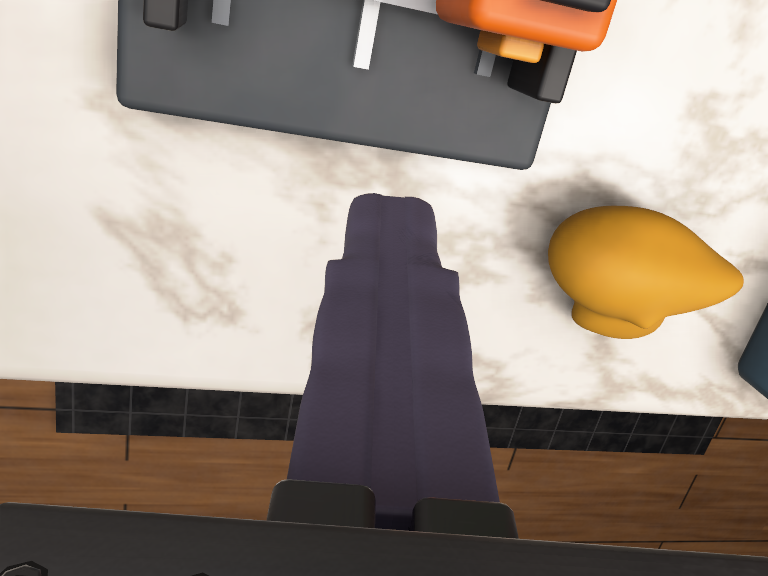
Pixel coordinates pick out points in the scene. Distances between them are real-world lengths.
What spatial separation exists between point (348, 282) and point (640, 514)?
211.5cm

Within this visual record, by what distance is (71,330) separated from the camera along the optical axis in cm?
30.2

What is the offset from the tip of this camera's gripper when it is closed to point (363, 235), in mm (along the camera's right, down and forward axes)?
(-6, 5, -26)

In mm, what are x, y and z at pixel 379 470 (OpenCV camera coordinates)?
(-1, 24, 83)

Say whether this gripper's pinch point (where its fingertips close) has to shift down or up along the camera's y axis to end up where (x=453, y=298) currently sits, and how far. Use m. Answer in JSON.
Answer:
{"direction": "down", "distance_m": 0.019}

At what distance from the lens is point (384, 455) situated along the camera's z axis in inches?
3.36

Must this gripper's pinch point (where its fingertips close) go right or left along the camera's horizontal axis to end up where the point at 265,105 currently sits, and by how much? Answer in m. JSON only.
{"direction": "left", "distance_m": 0.049}

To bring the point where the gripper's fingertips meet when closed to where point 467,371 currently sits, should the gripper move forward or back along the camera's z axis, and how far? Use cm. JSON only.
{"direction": "back", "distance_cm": 6.5}

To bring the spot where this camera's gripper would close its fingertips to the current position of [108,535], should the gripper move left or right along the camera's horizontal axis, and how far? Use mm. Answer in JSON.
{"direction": "left", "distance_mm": 27}

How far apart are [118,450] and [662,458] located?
4.931ft

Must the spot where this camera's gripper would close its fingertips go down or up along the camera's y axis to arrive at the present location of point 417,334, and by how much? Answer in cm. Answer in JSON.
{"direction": "down", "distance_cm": 2.5}

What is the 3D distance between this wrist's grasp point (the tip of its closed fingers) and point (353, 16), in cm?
11.8

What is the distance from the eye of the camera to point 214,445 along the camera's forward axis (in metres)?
1.534

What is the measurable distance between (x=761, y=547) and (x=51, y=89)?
2.554 meters

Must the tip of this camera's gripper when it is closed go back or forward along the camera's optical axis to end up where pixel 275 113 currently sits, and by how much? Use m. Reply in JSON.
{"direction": "forward", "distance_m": 0.087}

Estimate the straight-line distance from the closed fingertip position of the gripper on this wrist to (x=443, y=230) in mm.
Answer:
151

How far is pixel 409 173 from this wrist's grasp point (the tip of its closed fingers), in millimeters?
137

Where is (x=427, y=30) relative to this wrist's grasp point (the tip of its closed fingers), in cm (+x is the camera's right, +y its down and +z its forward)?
(1.6, -8.6, 8.4)

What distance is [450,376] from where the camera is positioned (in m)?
0.100

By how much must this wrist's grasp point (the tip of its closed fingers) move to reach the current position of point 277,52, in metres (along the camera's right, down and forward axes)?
(-0.043, -0.075, 0.078)
